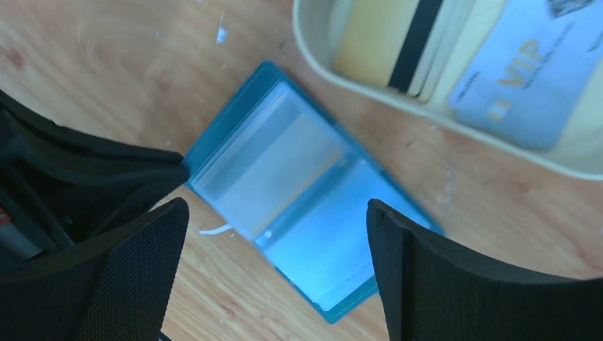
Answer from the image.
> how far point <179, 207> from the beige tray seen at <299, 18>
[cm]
11.2 cm
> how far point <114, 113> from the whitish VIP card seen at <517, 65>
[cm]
26.7 cm
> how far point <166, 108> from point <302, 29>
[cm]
12.0 cm
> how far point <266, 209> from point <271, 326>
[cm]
9.8 cm
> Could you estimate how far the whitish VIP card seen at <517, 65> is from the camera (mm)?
187 mm
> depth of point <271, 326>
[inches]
10.1 in
